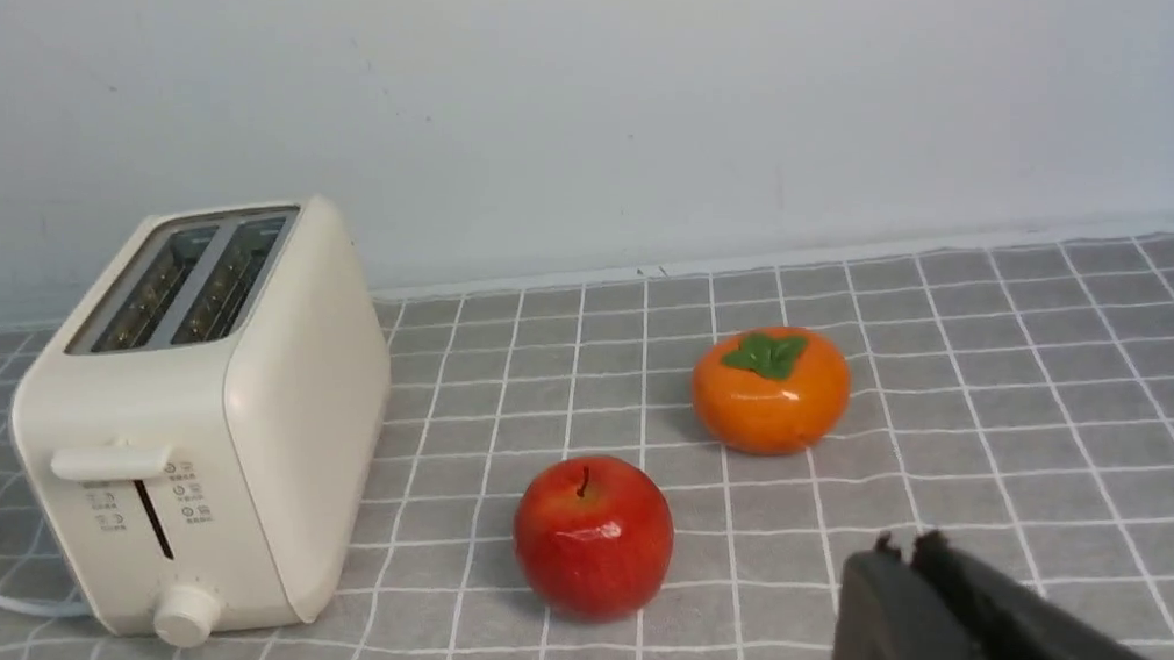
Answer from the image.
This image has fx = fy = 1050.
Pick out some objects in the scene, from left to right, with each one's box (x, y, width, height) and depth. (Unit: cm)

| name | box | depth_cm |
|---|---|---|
| white toaster | [9, 196, 380, 451] | 49.1 |
| red apple | [514, 455, 160, 167] | 50.8 |
| orange persimmon | [692, 327, 159, 128] | 59.9 |

